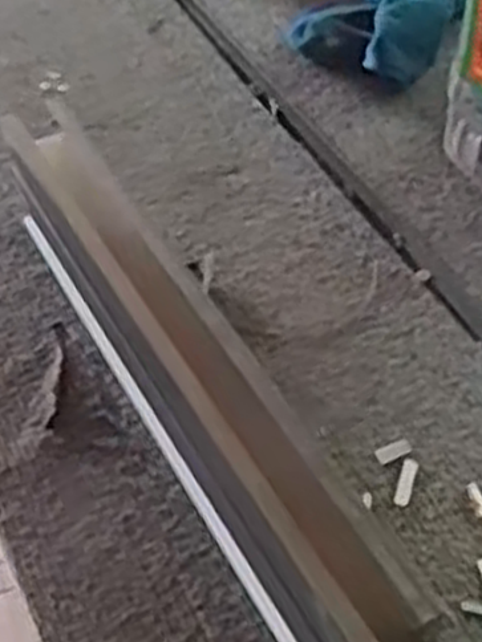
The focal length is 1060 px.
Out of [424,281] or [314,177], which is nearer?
[424,281]

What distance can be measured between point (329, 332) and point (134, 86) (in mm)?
245

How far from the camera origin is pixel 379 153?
0.647 m

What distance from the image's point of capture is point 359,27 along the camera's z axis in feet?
2.295

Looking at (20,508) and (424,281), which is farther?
(424,281)

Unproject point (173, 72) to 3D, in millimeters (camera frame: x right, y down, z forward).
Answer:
(-46, -170, 710)

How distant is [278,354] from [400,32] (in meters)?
0.247

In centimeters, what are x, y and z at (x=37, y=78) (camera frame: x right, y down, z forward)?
(-13.7, -16.4, 70.5)

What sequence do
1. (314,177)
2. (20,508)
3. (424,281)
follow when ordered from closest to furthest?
1. (20,508)
2. (424,281)
3. (314,177)

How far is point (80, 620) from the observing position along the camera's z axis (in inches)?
17.53

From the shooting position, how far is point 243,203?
24.34 inches

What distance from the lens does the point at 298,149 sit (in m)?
0.652

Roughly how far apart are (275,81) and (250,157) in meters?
0.076

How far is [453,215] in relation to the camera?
60.7cm

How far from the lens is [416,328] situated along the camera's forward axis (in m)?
0.551

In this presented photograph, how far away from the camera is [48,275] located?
0.582 metres

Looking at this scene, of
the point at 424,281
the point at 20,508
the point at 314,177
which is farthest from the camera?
the point at 314,177

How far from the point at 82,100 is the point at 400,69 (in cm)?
20.7

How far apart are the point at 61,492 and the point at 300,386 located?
127 millimetres

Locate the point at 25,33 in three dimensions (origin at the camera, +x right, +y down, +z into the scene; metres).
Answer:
(-0.154, -0.206, 0.745)

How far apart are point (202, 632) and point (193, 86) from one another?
0.384 meters

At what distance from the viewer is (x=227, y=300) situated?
0.564 metres
